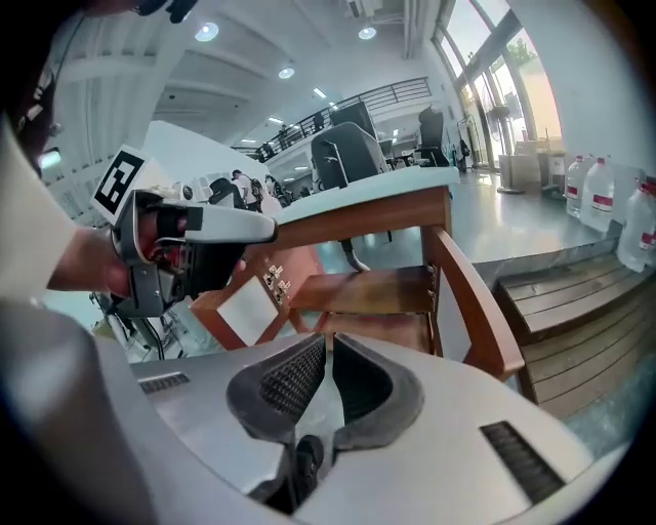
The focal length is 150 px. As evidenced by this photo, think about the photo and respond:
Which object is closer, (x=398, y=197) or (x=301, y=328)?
(x=398, y=197)

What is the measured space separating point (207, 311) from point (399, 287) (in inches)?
24.00

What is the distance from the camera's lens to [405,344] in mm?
588

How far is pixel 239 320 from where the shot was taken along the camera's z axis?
0.424m

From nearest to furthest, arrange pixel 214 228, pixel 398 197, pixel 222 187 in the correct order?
pixel 214 228
pixel 398 197
pixel 222 187

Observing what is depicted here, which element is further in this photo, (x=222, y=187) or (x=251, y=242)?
(x=222, y=187)

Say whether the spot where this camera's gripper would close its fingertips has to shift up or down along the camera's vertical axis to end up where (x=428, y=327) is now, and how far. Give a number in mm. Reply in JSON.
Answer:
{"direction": "down", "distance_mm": 271}

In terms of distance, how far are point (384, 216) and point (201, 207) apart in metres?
0.299

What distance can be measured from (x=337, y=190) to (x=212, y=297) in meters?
0.593

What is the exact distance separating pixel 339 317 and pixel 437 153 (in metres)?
1.753

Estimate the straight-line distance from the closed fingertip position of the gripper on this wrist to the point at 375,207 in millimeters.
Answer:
266

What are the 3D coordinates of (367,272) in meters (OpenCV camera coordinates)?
(0.170, 0.065, 0.661)

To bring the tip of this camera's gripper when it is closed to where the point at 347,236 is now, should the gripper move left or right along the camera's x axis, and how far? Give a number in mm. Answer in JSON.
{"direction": "right", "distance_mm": 52}

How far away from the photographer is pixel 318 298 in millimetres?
615

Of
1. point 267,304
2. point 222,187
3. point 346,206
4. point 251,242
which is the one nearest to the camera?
point 251,242

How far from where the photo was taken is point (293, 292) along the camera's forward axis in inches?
26.41

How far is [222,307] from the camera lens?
383 mm

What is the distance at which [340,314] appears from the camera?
878 mm

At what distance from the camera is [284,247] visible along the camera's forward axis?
0.442 meters

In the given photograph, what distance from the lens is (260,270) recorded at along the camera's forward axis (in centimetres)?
52.2

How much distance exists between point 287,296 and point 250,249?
0.823 ft

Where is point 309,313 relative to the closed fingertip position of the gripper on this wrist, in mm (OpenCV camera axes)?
(-144, 382, 1054)

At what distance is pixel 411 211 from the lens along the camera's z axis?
27.6 centimetres

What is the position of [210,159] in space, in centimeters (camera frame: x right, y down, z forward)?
(-306.5, -255.3, 305.3)

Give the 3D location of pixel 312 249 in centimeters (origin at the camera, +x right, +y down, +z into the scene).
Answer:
(-9.1, -4.3, 85.7)

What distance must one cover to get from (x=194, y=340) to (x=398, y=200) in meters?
1.786

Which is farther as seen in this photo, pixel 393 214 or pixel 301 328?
pixel 301 328
